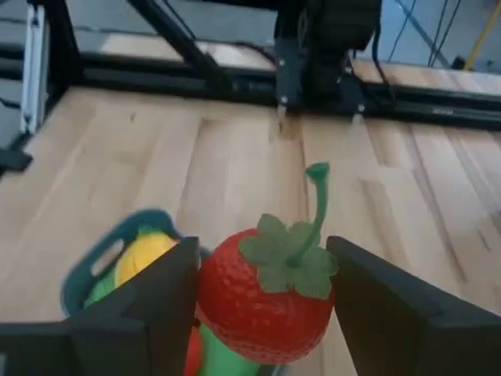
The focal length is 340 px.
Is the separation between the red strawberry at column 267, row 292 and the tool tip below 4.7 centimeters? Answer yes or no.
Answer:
Yes
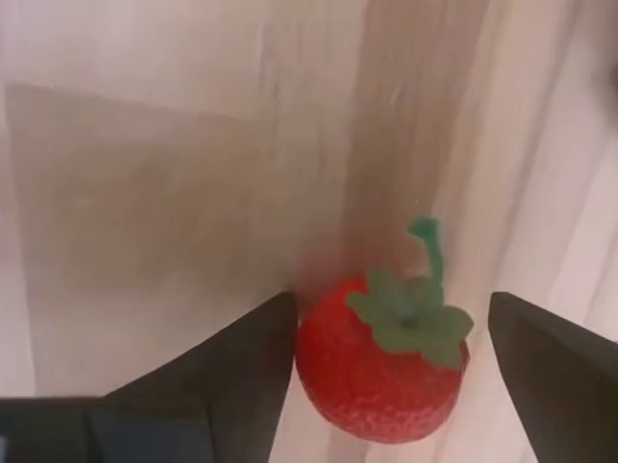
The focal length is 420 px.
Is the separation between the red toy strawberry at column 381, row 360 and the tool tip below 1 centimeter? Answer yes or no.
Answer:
No
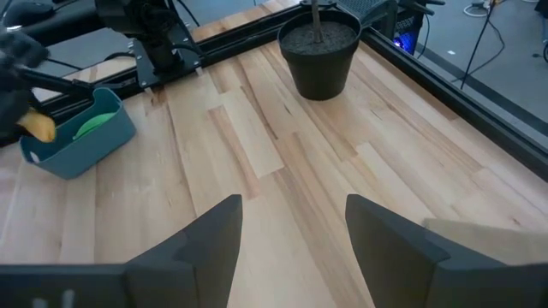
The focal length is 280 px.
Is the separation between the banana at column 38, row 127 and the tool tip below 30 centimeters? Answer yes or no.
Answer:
No
